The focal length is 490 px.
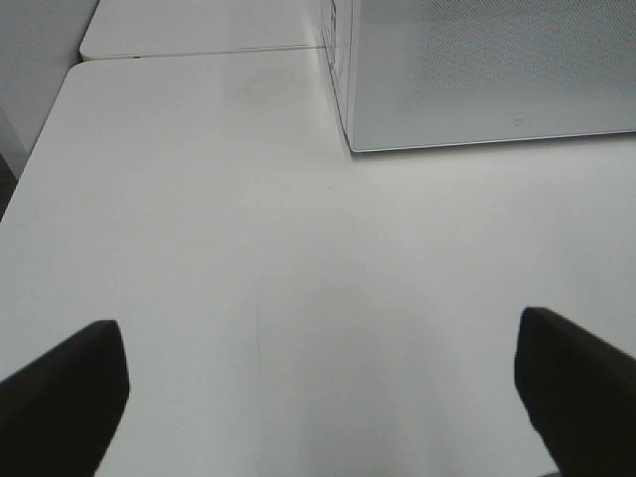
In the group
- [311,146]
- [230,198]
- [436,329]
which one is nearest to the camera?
[436,329]

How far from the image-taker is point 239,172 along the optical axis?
53.7cm

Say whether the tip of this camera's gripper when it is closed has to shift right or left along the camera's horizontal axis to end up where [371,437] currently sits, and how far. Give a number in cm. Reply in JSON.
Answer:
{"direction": "right", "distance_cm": 3.8}

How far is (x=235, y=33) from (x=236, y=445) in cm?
62.0

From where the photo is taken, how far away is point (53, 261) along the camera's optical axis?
454 millimetres

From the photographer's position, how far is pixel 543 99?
504 millimetres

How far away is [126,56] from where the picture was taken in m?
0.72

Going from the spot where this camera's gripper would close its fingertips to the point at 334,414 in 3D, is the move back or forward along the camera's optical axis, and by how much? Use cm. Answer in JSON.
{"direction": "forward", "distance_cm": 23.1}

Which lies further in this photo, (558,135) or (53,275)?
(558,135)

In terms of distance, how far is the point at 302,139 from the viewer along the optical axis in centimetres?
57.4

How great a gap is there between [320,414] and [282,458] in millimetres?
39

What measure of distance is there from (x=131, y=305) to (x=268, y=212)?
6.07 inches

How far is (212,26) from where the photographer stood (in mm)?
784

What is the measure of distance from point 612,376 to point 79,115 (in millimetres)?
653

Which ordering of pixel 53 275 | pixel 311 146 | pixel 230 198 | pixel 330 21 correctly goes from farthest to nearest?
pixel 330 21
pixel 311 146
pixel 230 198
pixel 53 275

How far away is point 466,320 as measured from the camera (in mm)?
402

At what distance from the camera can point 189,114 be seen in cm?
61.5

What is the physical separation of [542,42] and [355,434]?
0.38 meters

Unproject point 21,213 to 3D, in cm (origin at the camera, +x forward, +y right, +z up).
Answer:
(50.0, -29.8, 0.4)

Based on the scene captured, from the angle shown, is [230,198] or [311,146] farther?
[311,146]

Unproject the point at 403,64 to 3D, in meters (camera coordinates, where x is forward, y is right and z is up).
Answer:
(0.453, 0.081, 0.141)

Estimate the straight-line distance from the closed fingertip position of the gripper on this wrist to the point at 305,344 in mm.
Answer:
279

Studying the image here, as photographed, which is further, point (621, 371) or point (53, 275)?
point (53, 275)

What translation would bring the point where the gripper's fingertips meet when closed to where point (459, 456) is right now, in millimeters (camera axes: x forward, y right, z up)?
(211, 96, -129)

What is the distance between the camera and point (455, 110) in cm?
50.4

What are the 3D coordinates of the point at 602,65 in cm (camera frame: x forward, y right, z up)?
(47.8, 27.6, 14.7)

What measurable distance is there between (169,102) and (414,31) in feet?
1.12
